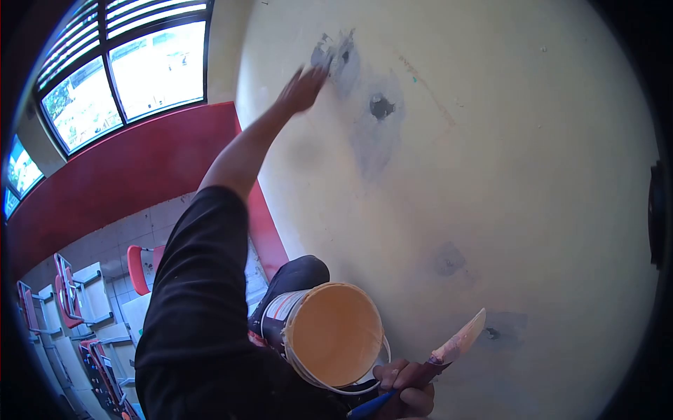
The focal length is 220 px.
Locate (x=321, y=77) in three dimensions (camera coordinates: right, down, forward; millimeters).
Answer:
(-38, -332, 440)

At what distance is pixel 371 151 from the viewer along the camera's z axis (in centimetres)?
41.4

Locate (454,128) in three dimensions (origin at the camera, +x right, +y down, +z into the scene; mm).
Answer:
(169, -124, 255)

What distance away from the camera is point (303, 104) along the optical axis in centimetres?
43.5

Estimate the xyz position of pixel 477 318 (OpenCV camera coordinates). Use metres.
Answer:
(0.171, 0.126, 0.198)

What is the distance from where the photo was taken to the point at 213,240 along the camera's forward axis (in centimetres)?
19.0

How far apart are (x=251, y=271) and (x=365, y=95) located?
2.002m

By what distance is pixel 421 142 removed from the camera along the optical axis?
312 mm

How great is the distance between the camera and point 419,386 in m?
0.181

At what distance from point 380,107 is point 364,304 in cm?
36.6

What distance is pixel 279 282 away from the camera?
1.649 ft

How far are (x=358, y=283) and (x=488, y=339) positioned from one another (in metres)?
0.403

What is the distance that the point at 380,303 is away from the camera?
1.739 ft

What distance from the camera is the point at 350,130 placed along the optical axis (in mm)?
446

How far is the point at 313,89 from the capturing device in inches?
17.15
